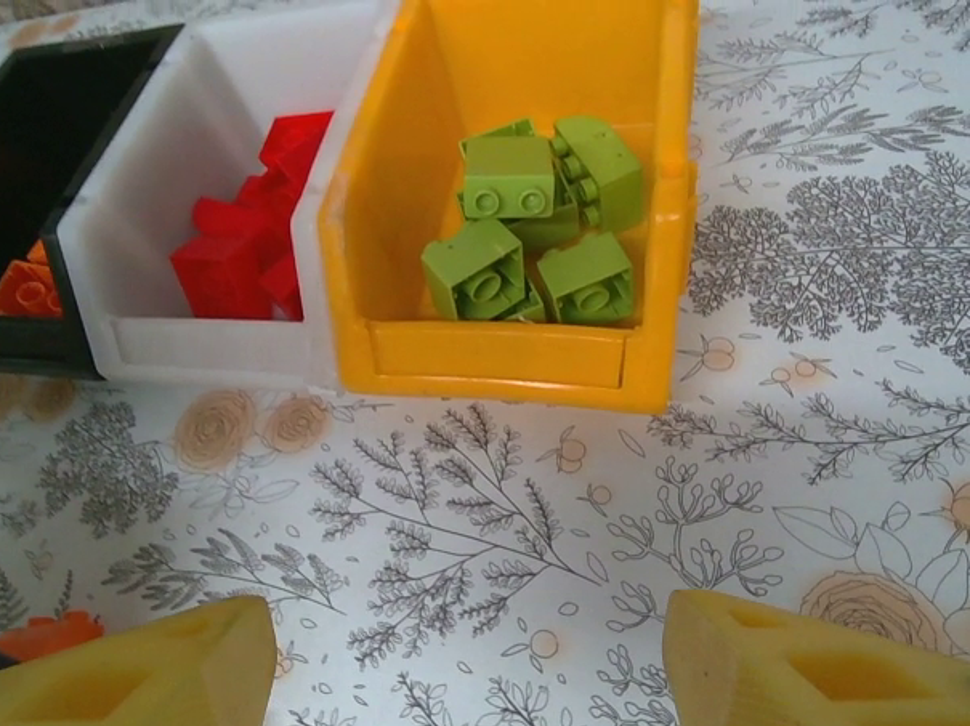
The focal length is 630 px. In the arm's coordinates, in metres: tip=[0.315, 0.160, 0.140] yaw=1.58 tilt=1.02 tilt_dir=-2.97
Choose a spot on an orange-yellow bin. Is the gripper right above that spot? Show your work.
Orange-yellow bin: pixel (468, 68)
Going straight down, the gripper lands at: (570, 700)
Error right in the image ≈ -0.012 m
Error up in the image ≈ 0.259 m
Image right, in the arm's axes = (cos(yaw), sin(yaw)) = (cos(1.58), sin(1.58)) = (-0.009, 1.000)
Image up, in the arm's axes = (-sin(yaw), cos(yaw)) = (-1.000, -0.009)
Move = error right * image right + error up * image up = -0.012 * (-0.009, 1.000) + 0.259 * (-1.000, -0.009) = (-0.259, -0.014) m
Goal = tip + move = (0.315, 0.160) + (-0.259, -0.014) = (0.056, 0.146) m
Distance to move = sqrt((-0.259)^2 + (-0.014)^2) = 0.259 m
Lined up (within 0.02 m)? 0.259 >= 0.02, so no
